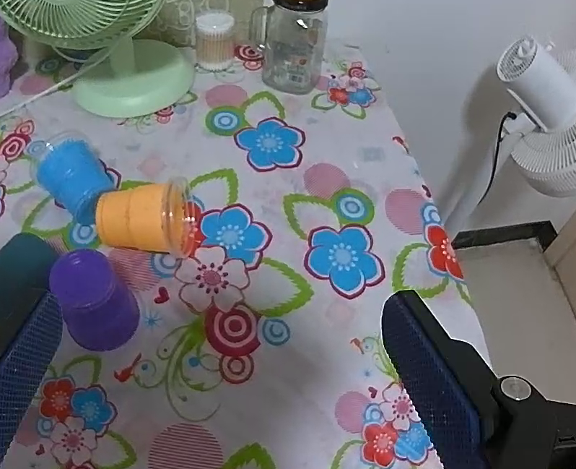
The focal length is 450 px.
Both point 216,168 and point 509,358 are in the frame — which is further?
point 509,358

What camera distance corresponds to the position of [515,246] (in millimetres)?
1439

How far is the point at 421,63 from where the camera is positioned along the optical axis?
2.523 ft

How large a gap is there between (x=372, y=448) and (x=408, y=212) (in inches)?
10.39

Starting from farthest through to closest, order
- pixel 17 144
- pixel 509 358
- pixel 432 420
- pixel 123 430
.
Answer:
pixel 509 358 → pixel 17 144 → pixel 123 430 → pixel 432 420

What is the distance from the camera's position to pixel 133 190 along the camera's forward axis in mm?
399

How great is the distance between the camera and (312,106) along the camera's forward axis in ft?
1.935

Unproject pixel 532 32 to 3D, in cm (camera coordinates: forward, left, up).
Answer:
(73.9, -51.6, 38.2)

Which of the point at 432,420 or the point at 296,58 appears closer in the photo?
the point at 432,420

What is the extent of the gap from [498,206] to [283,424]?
1162mm

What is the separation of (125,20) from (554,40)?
84.7 centimetres

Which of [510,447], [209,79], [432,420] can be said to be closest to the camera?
[510,447]

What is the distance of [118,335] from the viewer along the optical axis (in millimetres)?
351

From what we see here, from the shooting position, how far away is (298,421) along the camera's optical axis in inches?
13.86

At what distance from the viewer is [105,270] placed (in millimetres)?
324

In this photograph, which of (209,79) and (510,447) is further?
(209,79)

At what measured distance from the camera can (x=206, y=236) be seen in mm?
451

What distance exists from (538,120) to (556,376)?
0.920 metres

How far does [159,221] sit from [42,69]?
42.7 centimetres

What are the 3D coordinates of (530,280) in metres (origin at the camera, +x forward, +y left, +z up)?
(1.365, -0.836, -0.178)

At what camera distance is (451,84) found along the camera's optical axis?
2.692 feet

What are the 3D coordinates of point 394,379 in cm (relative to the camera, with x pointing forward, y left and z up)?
(38.2, -9.9, -13.2)

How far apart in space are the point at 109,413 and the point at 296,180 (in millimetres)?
318
